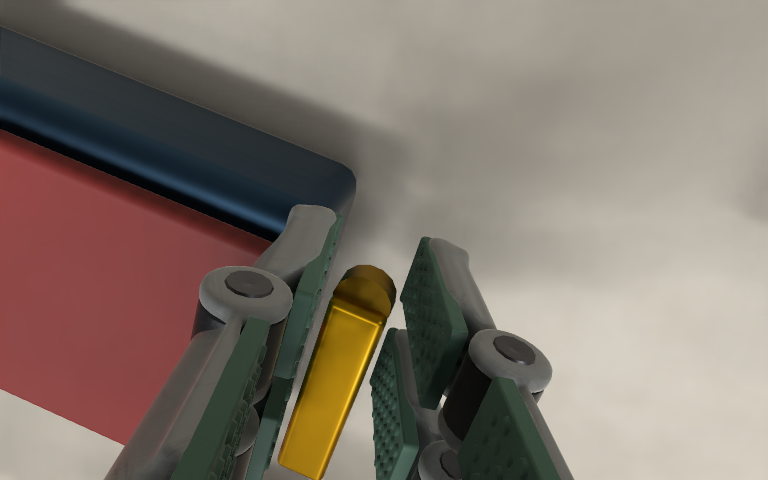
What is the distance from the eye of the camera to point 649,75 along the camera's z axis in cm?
15.3

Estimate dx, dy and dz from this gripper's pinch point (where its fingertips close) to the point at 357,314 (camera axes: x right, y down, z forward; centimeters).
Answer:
(0.2, -0.8, -1.5)

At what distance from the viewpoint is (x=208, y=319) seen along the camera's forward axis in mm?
87

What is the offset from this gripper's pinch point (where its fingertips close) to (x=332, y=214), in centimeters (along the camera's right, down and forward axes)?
(-0.5, -3.1, -0.1)

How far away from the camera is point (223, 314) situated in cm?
8.5

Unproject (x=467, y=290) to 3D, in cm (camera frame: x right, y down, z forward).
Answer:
(1.9, 1.1, 11.7)

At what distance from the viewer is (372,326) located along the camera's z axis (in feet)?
0.39

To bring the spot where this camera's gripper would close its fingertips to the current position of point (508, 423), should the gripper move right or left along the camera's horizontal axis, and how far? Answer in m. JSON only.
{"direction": "right", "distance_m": 0.027}

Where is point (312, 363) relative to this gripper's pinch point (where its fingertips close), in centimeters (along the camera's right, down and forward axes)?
(-0.9, 0.5, -0.6)

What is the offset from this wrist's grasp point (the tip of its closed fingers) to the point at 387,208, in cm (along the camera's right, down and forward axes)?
(0.9, -3.6, 5.7)

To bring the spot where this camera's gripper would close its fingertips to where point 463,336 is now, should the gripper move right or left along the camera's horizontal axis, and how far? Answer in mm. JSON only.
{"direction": "right", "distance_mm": 23}

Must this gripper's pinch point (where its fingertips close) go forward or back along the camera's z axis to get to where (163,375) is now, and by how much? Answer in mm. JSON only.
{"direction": "forward", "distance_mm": 32}

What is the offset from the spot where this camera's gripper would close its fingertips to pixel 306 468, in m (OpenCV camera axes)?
(-0.013, 0.038, 0.010)

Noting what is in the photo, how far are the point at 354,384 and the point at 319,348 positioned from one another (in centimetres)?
1.2

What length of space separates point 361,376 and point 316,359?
12mm

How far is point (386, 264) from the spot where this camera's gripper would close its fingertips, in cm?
6.9

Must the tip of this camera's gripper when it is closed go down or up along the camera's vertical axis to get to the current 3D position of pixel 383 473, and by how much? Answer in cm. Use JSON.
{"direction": "down", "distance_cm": 2.8}

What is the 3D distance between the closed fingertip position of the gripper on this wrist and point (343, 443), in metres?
0.13

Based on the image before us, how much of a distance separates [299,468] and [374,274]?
6.4 cm

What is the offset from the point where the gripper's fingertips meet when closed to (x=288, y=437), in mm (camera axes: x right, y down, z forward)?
(-18, 28, 7)
